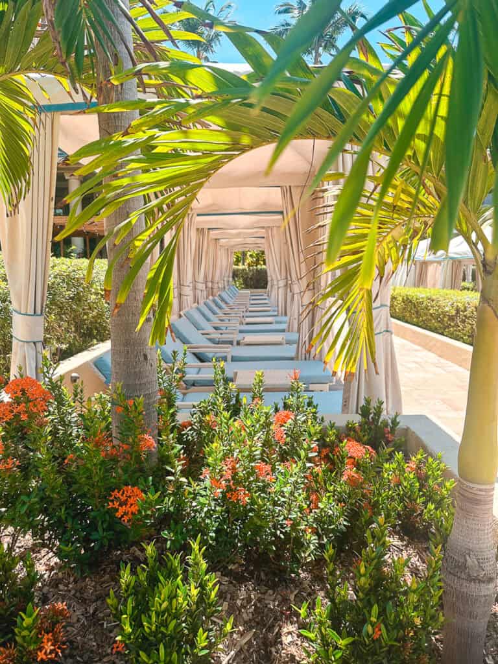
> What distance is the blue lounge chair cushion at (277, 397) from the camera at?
Approximately 4.61 metres.
